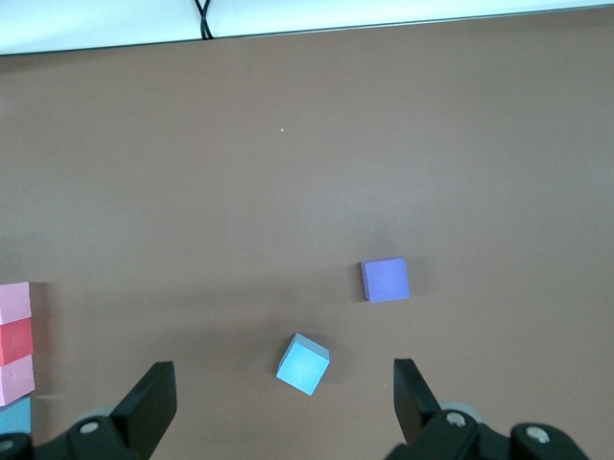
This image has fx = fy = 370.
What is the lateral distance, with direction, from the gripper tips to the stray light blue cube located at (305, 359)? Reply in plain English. I'd say 9 millimeters right.
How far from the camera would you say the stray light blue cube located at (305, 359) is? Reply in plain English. Maybe 551 millimeters.
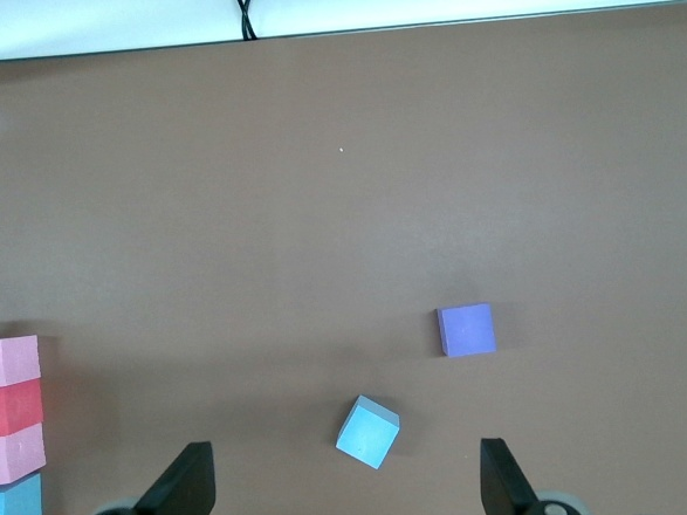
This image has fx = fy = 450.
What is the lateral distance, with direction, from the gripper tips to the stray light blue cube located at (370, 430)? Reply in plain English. I'd say 6 millimeters right.
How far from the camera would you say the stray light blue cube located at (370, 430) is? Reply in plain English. Maybe 559 millimeters.
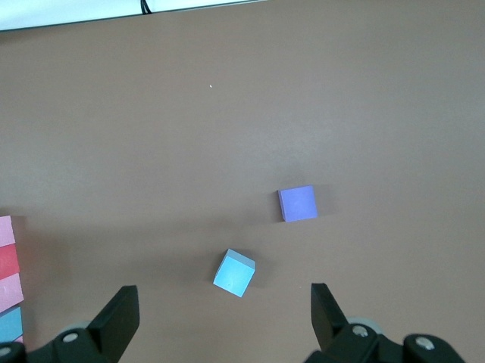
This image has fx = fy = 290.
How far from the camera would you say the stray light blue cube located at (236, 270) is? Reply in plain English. Maybe 545 millimeters.
